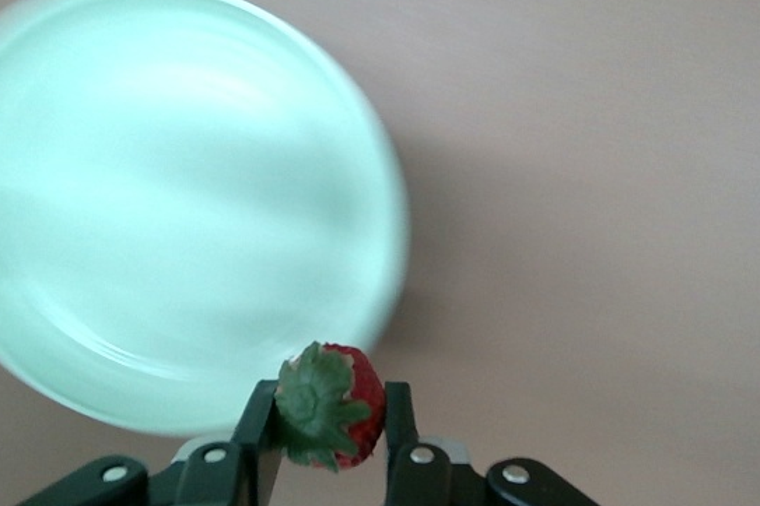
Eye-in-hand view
If the pale mint plate at column 160, row 192 were shoved to the left across the picture, would it head toward the middle or the edge?
(A) the middle
(B) the edge
Answer: (B) the edge
Taking min over x of the image's centre point and the pale mint plate at column 160, row 192, which would be picked, the object or the centre?
(A) the object
(B) the centre
Answer: (A) the object
